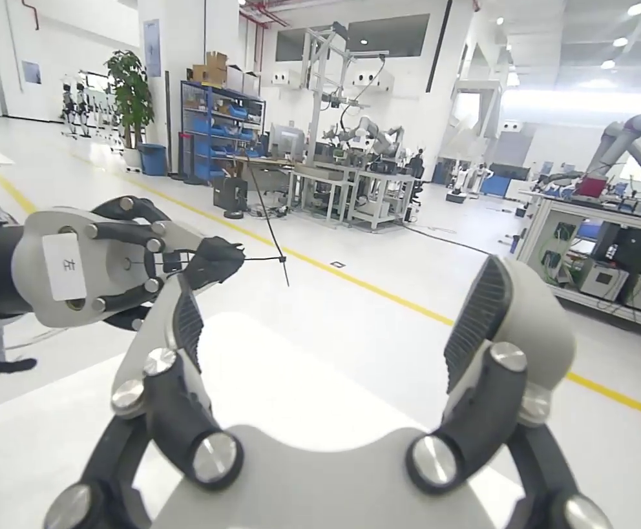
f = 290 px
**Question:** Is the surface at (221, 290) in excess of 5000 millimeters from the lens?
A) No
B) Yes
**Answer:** A

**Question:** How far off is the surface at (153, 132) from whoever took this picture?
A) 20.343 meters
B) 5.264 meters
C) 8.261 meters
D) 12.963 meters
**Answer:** B

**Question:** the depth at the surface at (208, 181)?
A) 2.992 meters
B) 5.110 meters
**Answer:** B

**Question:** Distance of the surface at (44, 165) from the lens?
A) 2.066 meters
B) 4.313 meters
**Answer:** B

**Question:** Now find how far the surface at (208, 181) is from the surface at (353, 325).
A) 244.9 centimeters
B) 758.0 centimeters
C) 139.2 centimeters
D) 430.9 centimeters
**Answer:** D

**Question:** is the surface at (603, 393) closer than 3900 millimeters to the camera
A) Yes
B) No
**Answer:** A

